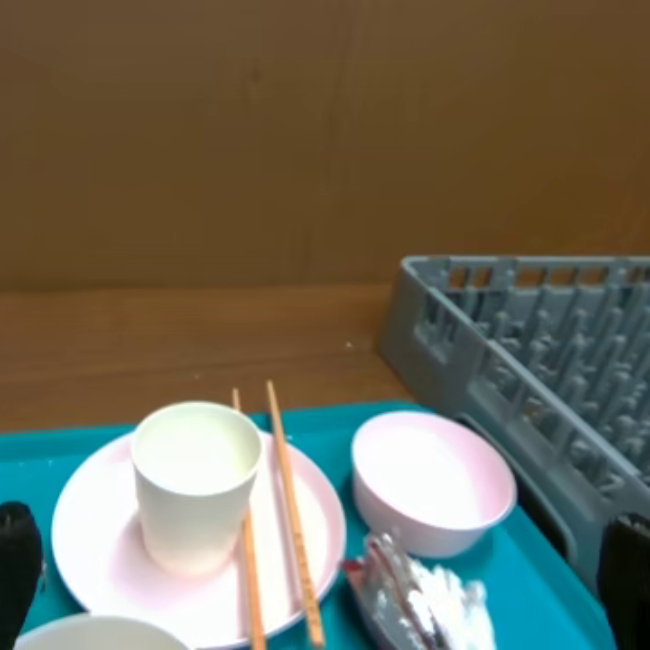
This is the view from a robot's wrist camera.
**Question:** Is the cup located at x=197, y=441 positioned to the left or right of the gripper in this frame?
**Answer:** Left.

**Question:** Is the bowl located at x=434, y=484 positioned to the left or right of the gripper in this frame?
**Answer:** Right.

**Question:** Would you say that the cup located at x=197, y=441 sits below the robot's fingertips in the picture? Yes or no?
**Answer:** No.

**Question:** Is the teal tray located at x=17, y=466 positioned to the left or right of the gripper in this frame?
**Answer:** Left.

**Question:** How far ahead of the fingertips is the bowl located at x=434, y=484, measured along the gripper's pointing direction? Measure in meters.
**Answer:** Approx. 0.296 meters.

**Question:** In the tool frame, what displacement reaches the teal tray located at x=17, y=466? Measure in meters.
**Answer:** Left by 0.216 meters, then down by 0.199 meters, then forward by 0.257 meters.

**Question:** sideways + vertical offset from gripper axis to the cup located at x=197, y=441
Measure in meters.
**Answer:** Left by 0.078 meters, then down by 0.155 meters.

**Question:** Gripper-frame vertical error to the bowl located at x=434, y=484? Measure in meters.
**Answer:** Down by 0.248 meters.

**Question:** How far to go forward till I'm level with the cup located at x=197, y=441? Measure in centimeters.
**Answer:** Approx. 22.9 centimeters.

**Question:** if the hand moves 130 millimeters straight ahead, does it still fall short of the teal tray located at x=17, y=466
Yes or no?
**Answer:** Yes.

